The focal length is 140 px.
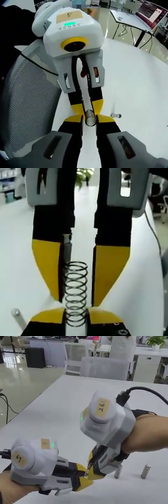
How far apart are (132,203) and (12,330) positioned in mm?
228

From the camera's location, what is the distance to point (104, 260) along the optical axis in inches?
3.24

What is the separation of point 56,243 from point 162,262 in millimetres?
341

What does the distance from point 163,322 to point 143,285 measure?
87 millimetres

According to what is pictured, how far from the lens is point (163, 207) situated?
10.554ft

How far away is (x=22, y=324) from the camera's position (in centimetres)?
15.7

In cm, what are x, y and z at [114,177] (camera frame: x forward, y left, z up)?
(7.5, -1.8, 4.4)

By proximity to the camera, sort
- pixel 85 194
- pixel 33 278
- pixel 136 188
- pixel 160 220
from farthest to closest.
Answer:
1. pixel 160 220
2. pixel 85 194
3. pixel 33 278
4. pixel 136 188

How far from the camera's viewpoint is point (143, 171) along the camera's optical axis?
7.2 cm

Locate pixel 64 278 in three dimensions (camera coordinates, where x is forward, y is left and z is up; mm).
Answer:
(96, 13, -18)

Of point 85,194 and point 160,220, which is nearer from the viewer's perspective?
point 85,194

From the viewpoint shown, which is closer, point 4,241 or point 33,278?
point 33,278

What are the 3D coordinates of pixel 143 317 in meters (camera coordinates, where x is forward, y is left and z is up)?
(0.197, -0.094, -0.104)

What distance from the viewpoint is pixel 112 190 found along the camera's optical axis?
77 millimetres

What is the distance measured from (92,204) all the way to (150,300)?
740 mm

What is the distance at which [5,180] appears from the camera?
3.55 meters

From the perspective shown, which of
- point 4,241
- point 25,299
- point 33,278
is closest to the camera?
point 25,299

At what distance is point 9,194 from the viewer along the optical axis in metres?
3.40

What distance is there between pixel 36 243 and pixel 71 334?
15.5cm

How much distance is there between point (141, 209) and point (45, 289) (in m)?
0.23

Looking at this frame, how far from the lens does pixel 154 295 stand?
23.3 centimetres

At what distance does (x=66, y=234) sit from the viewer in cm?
9.1

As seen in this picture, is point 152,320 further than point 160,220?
No
